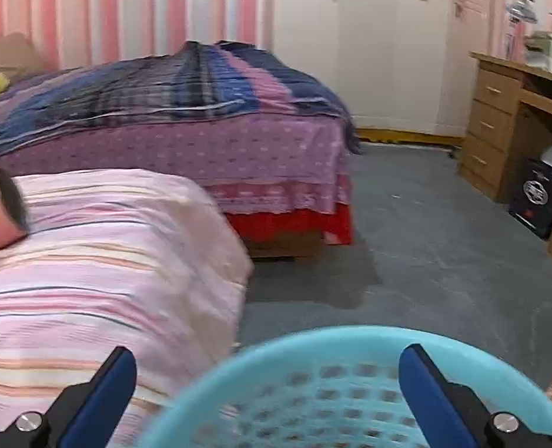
Tell me the distance between the camera and the point at column 475, row 204. Use mm. No need to be exact.
1600 millimeters.

What distance separates the point at column 416, row 117 from the camera (mm)? No need to be exact.
2311 millimeters.

Is it the point at column 327, row 423 or the point at column 377, row 222 that's closer to the camera?
The point at column 327, row 423.

If I'm looking through this camera, how far away is the point at column 256, row 354 (mm)? No need to be exact.
193 millimeters.

How far apart are the point at column 104, row 410 and the point at column 327, row 423 in real space, point to point (mm)? No need to be exact.
205 millimeters.

Give me the depth of the point at column 104, row 410. Use mm. No need to be exact.
81 millimeters.

Distance of the point at column 288, row 157 from the lens (mm)? No need to be exact.
866 millimeters.

